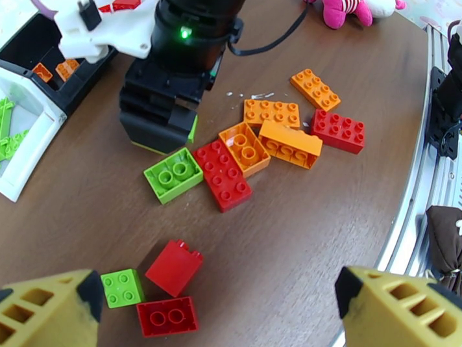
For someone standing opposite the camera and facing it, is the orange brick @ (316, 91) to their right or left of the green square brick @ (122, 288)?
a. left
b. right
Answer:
a.
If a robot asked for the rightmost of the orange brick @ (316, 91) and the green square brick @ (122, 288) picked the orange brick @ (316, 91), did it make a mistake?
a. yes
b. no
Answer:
b.
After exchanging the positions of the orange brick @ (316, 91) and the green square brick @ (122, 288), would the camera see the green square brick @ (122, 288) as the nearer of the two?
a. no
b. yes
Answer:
a.
